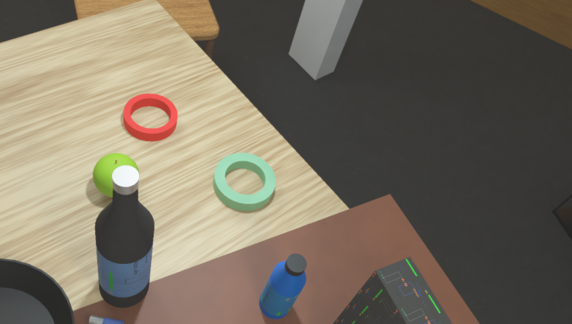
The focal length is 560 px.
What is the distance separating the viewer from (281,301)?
33.68 inches

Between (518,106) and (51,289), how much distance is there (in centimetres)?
245.7

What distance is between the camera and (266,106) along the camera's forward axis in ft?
7.717

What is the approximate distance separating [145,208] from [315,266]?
1.192 feet

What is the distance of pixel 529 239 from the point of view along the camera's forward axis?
2251 mm

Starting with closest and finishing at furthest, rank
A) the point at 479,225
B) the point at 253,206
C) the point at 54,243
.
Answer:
the point at 54,243 → the point at 253,206 → the point at 479,225

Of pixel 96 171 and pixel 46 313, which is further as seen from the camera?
pixel 96 171

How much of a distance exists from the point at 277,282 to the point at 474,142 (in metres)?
1.905

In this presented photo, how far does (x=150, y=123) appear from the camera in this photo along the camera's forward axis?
42.93 inches

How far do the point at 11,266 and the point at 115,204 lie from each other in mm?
264

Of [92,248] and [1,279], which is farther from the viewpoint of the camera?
[92,248]

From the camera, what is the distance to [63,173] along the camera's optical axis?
0.983m

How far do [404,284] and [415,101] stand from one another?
6.589 feet

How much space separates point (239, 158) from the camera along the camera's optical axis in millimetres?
1060

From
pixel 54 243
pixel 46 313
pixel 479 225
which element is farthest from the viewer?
pixel 479 225

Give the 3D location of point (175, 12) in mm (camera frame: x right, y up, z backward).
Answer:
(-368, 498, -1879)

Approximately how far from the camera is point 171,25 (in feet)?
4.165

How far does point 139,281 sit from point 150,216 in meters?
0.127

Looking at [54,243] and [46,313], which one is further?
[54,243]

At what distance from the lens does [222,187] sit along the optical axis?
101.2 cm

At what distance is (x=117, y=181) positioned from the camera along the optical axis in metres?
0.647

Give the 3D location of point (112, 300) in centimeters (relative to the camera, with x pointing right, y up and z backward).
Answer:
(-26.2, -20.9, -84.9)

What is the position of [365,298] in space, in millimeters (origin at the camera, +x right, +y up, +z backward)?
(101, -173, -713)
